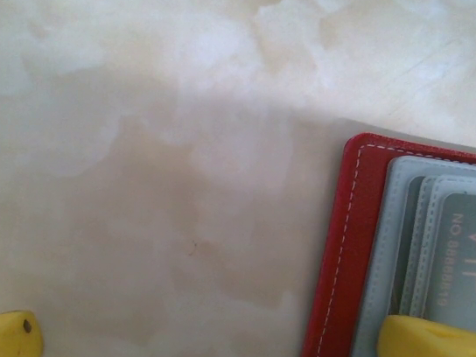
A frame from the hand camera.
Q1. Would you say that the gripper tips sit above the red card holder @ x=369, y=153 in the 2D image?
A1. no

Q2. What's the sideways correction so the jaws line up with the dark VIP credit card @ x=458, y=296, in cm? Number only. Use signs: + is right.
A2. 6.6

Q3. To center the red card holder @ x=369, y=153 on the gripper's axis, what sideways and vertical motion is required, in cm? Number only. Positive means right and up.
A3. 4.3, 4.4

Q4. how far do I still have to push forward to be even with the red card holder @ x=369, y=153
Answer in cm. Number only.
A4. 1.9

